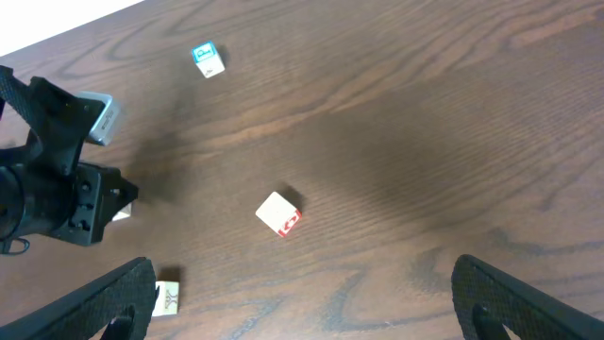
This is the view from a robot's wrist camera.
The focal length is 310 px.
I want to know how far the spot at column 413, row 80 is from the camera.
It's about 36.2 centimeters away.
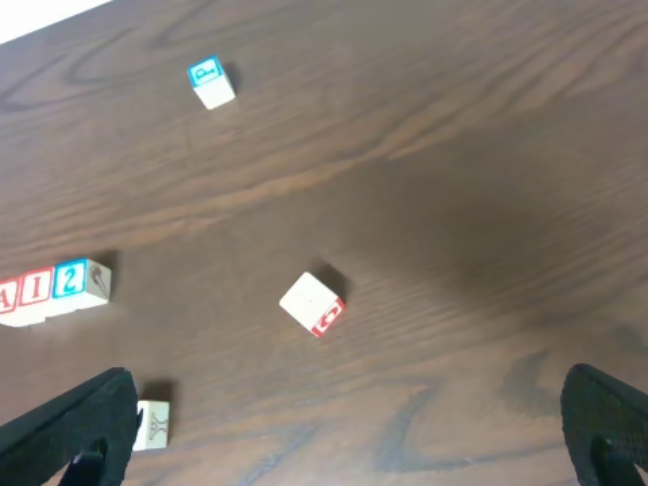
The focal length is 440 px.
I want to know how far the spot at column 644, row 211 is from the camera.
It's about 30.0 centimeters away.
